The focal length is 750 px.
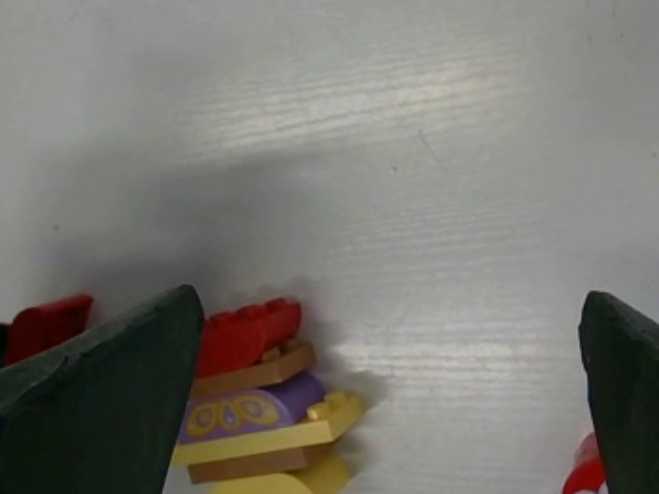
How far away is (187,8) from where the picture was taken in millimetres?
344

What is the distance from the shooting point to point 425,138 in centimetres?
30.2

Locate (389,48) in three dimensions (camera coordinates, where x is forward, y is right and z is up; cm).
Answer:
(30.3, 2.5, 8.2)

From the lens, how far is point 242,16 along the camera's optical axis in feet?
1.09

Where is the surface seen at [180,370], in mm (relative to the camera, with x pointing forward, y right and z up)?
(144, -28, -23)

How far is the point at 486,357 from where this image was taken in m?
0.30

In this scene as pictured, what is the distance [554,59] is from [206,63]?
15.9 cm

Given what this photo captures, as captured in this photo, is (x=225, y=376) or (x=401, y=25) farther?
(x=225, y=376)

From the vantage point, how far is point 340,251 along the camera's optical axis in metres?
0.33

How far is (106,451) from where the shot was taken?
11.2 centimetres

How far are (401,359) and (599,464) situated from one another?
94 mm

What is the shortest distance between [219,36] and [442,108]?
0.11 meters

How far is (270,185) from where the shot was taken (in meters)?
0.34

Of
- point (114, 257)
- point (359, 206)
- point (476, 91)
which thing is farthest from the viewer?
point (114, 257)

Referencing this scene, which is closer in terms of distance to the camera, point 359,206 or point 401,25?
point 401,25

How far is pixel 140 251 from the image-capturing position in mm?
379

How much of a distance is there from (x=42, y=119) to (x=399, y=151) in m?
0.20

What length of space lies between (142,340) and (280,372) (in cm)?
19.8

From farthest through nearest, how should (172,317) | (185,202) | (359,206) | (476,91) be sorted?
(185,202) → (359,206) → (476,91) → (172,317)

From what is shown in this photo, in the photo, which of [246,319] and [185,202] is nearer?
[246,319]

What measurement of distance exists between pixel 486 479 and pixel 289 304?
11.4 cm

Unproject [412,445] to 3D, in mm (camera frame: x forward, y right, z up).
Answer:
(327, 37, -87)

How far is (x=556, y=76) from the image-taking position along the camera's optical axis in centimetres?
27.4
